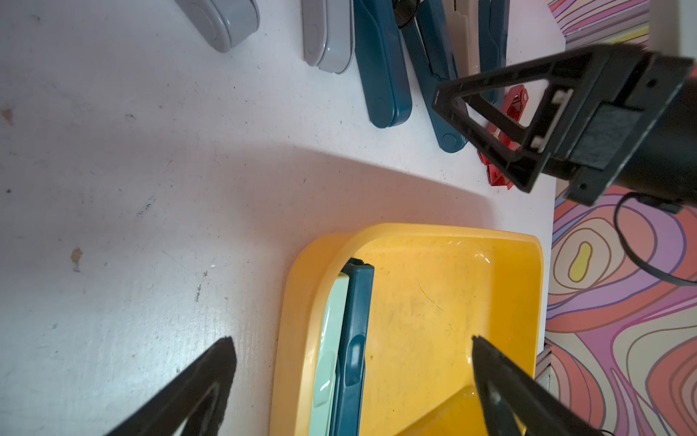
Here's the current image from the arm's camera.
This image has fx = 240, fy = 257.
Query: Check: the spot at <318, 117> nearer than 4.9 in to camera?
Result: nope
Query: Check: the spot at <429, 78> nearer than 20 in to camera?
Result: yep
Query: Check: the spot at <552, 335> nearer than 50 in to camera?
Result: yep
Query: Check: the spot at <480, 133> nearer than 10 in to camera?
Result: yep
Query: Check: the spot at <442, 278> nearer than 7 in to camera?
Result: nope
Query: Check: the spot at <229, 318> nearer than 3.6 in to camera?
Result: nope
